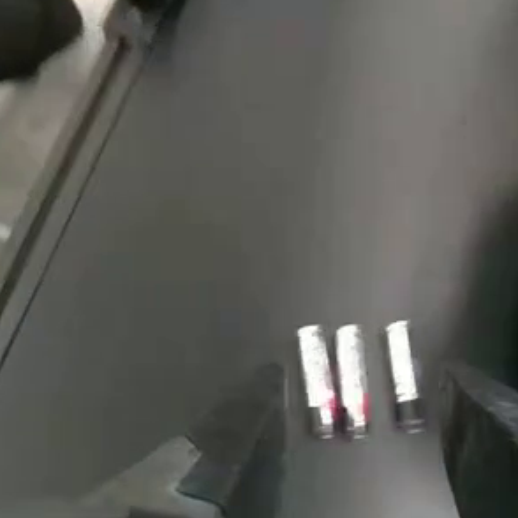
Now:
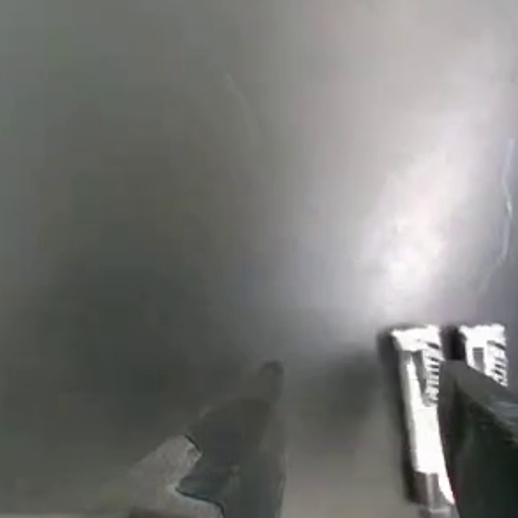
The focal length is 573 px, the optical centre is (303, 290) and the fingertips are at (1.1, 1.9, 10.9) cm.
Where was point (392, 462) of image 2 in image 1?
[297, 406]
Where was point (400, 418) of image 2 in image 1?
[300, 377]
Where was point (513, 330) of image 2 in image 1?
[369, 329]
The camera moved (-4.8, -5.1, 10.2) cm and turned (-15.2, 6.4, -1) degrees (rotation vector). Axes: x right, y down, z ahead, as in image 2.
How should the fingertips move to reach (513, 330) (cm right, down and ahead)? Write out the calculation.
Same point in image 1: (369, 329)
Lens distortion: small
Without the rotation = (369, 329) rotated by (15.2, -6.4, 1) degrees = (306, 176)
Shift in x = 306 − 513 = -207 px
Pixels from centre = 306 − 303 = 3 px
Depth = (focal length × move right − pixels from centre × move ahead) / shift = (573 × (-4.8) − 3 × 10.2) / (-207) = (-2750.4 − 30.6) / (-207) = -2781 / (-207) = 13.4 cm
Right of the camera = (x − centre x) × depth / focal length = (513 − 303) × 13.4 / 573 = 4.9 cm
Down from the camera = (y − centre y) × depth / focal length = (330 − 290) × 13.4 / 573 = 0.9 cm
From the fingertips = (right, down, depth) − fingertips = (4.9, 0.9, 13.4) − (1.1, 1.9, 10.9) = (3.8, -1.0, 2.5) cm
Would the fingertips close on that exact spot? no
